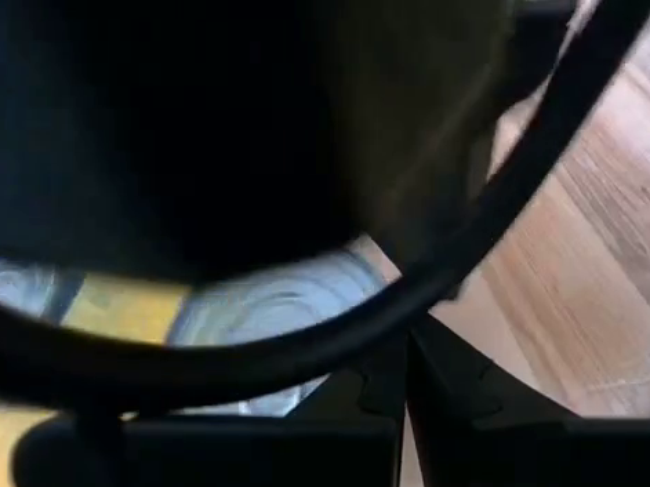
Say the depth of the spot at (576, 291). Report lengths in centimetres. The camera sees the spot at (576, 291) at a depth of 14.7 centimetres.
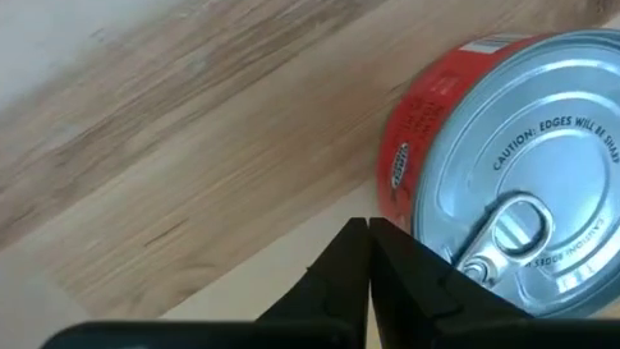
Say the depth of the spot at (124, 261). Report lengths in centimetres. The camera sees the spot at (124, 261) at a depth of 12.6 centimetres.
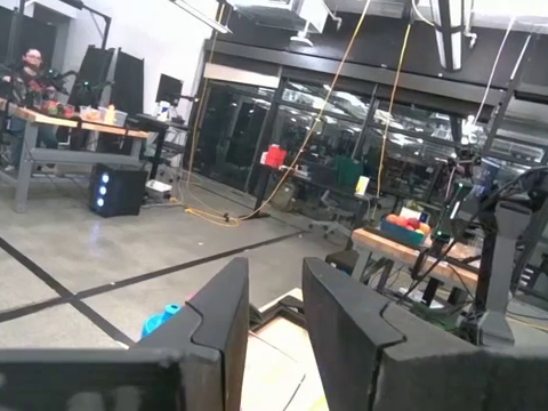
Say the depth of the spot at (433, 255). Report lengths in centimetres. The camera sees the spot at (433, 255) at a depth of 196.3 centimetres.
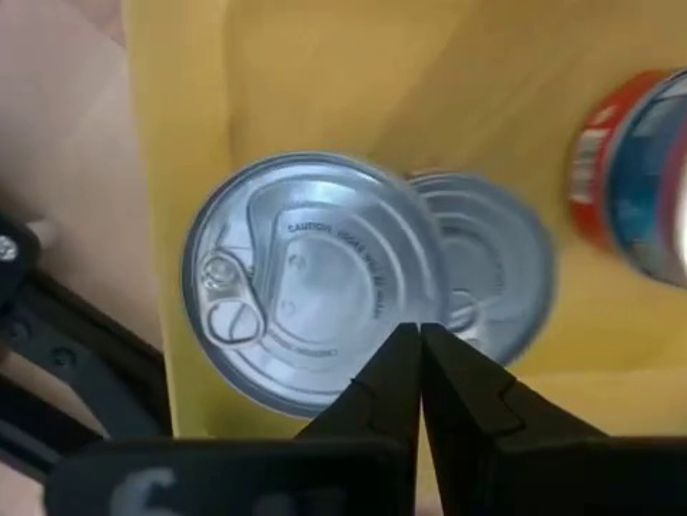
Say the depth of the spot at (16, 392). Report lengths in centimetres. The camera sees the spot at (16, 392) at a depth of 21.5 centimetres.
